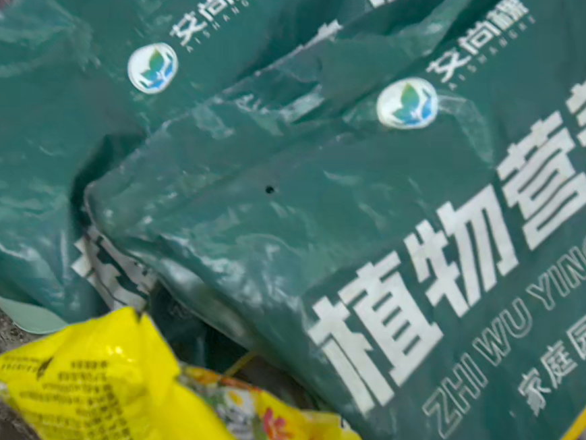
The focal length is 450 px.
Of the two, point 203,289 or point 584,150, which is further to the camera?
point 584,150

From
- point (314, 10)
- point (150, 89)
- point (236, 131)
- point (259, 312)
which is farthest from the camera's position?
point (314, 10)

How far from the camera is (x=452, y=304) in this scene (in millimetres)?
134

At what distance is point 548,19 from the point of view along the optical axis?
15.1cm

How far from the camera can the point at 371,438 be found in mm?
120

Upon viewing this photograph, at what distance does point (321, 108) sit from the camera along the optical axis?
146mm

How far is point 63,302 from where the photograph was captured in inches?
5.41

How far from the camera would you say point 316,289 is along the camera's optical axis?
122 mm

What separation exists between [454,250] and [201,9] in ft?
0.402

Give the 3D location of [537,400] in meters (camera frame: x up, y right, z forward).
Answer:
(-0.053, 0.077, 0.141)

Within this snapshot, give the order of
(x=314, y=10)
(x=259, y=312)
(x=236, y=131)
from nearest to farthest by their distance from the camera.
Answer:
1. (x=259, y=312)
2. (x=236, y=131)
3. (x=314, y=10)

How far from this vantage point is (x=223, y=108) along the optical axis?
145 millimetres

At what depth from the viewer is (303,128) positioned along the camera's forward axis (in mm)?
144

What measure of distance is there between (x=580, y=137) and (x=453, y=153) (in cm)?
4.9

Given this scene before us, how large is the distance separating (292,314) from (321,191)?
0.112ft

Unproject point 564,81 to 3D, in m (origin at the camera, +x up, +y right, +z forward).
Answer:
(0.042, 0.090, 0.150)

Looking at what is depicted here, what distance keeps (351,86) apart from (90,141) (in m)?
0.088

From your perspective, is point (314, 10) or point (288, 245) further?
point (314, 10)

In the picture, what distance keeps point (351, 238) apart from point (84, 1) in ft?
0.413

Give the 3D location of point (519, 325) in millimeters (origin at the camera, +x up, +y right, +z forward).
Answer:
(-31, 71, 142)

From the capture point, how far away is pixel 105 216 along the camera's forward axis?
133 millimetres

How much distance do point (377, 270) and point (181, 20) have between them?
0.114m
